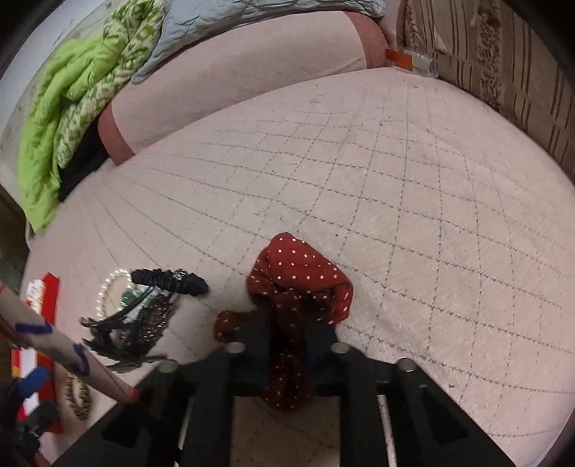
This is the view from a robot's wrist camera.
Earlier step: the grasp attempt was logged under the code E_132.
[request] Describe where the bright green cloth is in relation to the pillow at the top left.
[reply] The bright green cloth is next to the pillow, at its left end.
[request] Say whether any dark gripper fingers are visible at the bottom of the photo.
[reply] Yes, they are visible.
[request] Compute the depth of pixel (369, 113) in camera coordinates. Report lengths in mm.
[reply] 241 millimeters
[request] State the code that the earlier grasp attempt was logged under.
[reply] The grasp attempt was logged under the code E_132.
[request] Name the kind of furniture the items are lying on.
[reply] A bed or mattress
